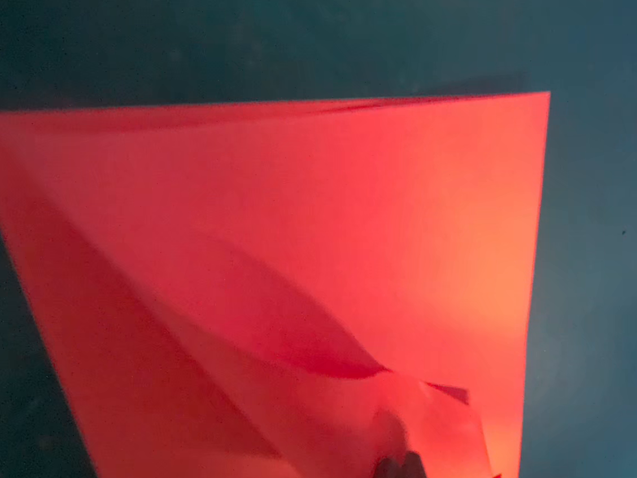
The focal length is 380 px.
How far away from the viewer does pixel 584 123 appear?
90 millimetres

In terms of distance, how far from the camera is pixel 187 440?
2.87 inches

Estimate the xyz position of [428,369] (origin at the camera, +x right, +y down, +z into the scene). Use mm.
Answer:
(27, 29, 88)

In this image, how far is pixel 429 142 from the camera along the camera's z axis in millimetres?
73

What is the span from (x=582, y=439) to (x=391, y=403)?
0.340ft

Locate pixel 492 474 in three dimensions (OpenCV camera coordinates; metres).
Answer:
(0.054, 0.069, 0.110)

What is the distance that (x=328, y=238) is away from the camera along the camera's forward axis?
71 millimetres

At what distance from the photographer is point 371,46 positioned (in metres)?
0.07

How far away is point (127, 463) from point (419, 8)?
90 mm

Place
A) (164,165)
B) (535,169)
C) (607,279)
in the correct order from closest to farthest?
1. (164,165)
2. (535,169)
3. (607,279)

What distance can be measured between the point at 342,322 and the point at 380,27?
5.2cm

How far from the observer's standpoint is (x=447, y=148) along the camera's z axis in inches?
2.94

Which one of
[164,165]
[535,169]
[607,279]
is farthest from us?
[607,279]

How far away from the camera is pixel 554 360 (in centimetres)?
11.0

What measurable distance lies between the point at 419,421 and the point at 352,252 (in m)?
0.05

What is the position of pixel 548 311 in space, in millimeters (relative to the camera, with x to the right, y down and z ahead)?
(70, 21, 103)

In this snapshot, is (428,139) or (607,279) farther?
(607,279)

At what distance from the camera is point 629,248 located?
11.1cm

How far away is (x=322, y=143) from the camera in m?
0.07

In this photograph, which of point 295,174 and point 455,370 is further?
point 455,370
